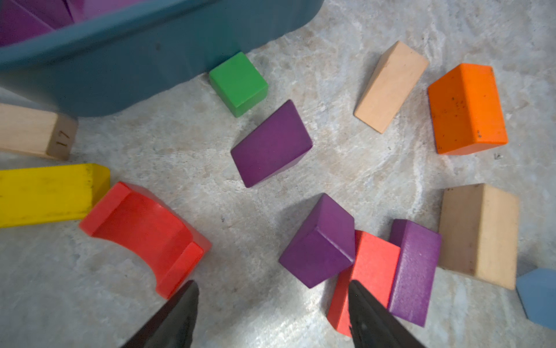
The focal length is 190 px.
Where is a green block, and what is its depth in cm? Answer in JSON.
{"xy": [238, 83], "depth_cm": 13.2}
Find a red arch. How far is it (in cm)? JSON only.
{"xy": [144, 237], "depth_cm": 11.1}
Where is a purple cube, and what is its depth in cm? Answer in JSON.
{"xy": [319, 241], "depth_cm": 11.3}
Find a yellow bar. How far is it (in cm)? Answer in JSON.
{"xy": [48, 194], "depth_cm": 10.7}
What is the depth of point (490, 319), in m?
0.148
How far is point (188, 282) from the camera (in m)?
0.090
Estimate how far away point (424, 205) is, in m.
0.155
